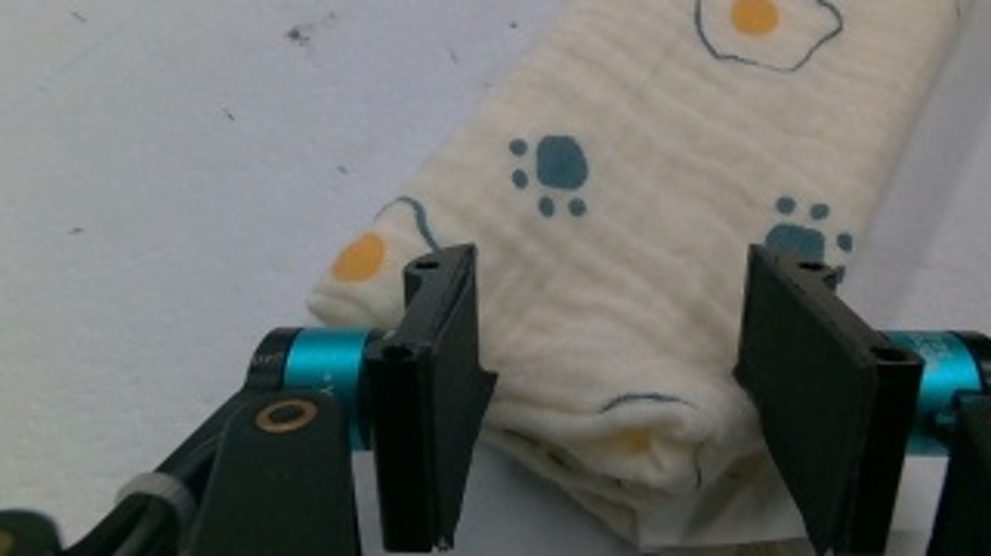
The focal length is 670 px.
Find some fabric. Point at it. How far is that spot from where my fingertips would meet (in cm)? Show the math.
Where the fingertips would meet: at (607, 306), depth ≈ 11.2 cm
Fabric: at (683, 137), depth ≈ 12.6 cm
Ahead = object depth - fingertip depth = 12.6 - 11.2 = 1.4 cm
Right of the fingertips ≈ 1.6 cm
Down from the fingertips ≈ -3.1 cm
Distance = √(ahead² + right² + down²) = √(1.4² + 1.6² + (-3.1)²) = 3.8 cm
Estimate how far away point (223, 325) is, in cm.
12.5
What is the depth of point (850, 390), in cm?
6.8
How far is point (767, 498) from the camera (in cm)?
8.8
